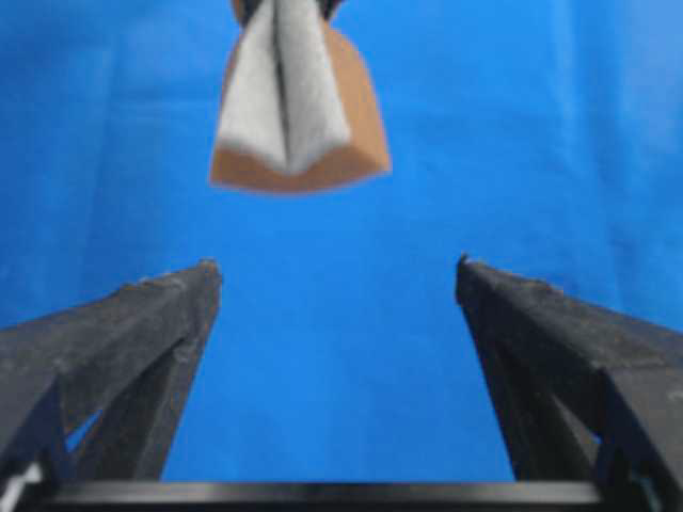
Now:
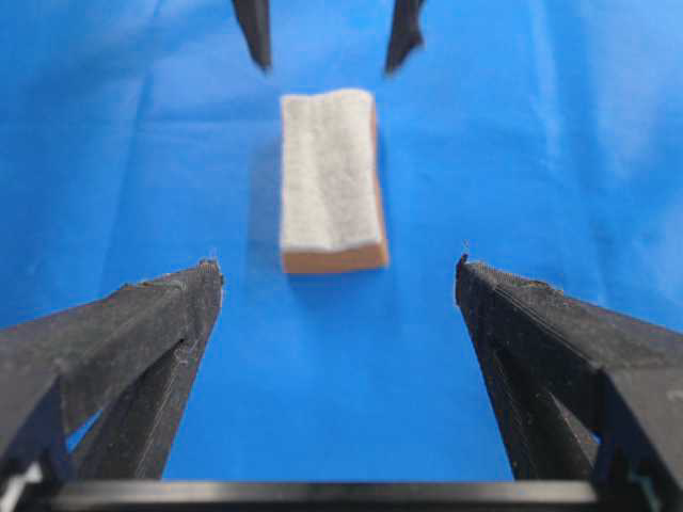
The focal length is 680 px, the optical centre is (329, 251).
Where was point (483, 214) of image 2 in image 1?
[491, 211]
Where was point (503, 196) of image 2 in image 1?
[512, 191]
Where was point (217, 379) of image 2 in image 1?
[208, 394]
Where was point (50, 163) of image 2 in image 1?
[18, 149]
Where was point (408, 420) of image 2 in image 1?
[411, 441]
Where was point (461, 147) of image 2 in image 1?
[467, 134]
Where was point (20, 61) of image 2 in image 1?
out of view
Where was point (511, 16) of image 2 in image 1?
out of view
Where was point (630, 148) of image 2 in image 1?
[649, 137]
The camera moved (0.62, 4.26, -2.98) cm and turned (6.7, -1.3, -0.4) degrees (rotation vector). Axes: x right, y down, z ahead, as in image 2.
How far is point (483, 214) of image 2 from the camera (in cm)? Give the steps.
Match in image 1: (491, 211)
Lens distortion: small
With the camera's turn undone = (491, 211) rotated by (-6.7, 1.3, 0.4) degrees = (507, 292)
Shift in y = 292 − 214 = 78 px
Pixels from centre = 292 − 251 = 41 px
Depth = (focal length × move down − pixels from centre × move ahead) ÷ shift = (680 × 4.26 − 41 × (-2.98)) ÷ 78 = (2896.8 − (-122.18)) ÷ 78 = 3018.98 ÷ 78 = 38.7 cm
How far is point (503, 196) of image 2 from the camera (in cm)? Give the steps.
Match in image 1: (512, 191)
Lens distortion: small
With the camera's turn undone = (512, 191) rotated by (-6.7, 1.3, 0.4) degrees = (528, 272)
Shift in y = 272 − 196 = 76 px
Pixels from centre = 272 − 251 = 21 px
Depth = (focal length × move down − pixels from centre × move ahead) ÷ shift = (680 × 4.26 − 21 × (-2.98)) ÷ 76 = (2896.8 − (-62.58)) ÷ 76 = 2959.38 ÷ 76 = 38.9 cm
